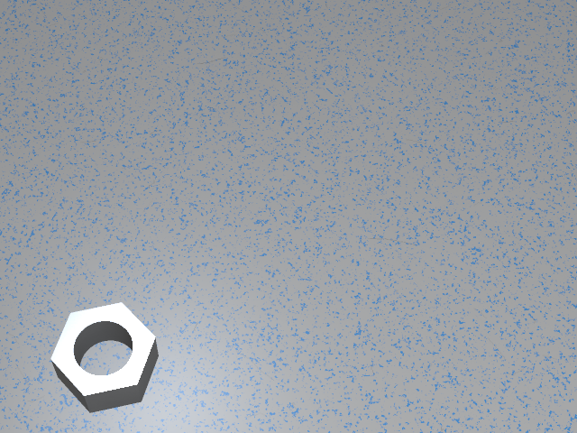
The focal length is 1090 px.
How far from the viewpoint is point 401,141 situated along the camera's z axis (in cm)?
53.8

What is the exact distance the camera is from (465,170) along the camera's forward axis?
1.740 feet

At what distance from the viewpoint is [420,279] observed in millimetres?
499

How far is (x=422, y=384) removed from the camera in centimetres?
47.3

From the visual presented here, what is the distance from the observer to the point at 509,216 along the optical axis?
0.518 meters

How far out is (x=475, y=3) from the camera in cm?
58.5

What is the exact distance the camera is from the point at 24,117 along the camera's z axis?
0.538m

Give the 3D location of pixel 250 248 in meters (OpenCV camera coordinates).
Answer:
(-0.018, 0.015, 0.504)

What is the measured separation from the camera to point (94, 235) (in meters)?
0.505

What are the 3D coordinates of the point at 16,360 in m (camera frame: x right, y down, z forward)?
(-0.119, 0.063, 0.472)

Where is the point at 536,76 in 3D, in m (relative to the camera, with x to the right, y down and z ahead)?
(0.127, -0.072, 0.561)

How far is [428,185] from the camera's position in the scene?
525 millimetres
